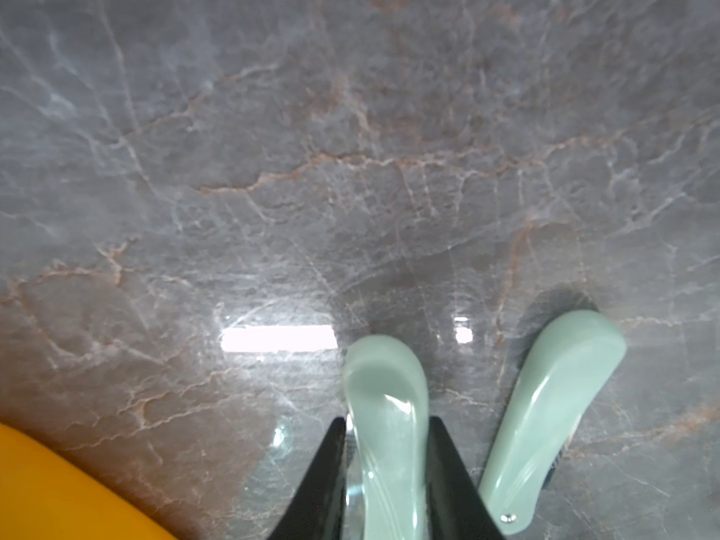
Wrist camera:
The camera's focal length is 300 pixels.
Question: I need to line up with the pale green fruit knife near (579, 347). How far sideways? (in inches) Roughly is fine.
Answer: right: 2 in

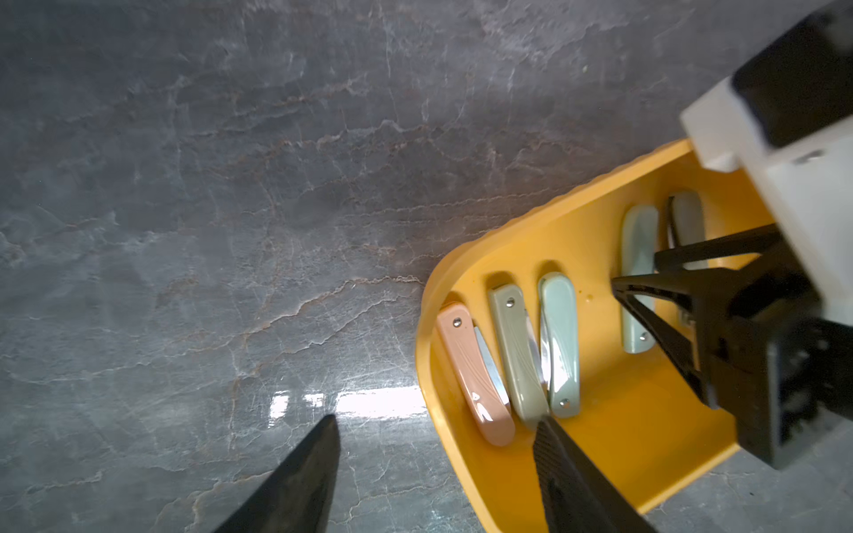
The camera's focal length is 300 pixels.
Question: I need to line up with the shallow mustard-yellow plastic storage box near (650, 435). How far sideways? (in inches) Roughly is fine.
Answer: right: 5 in

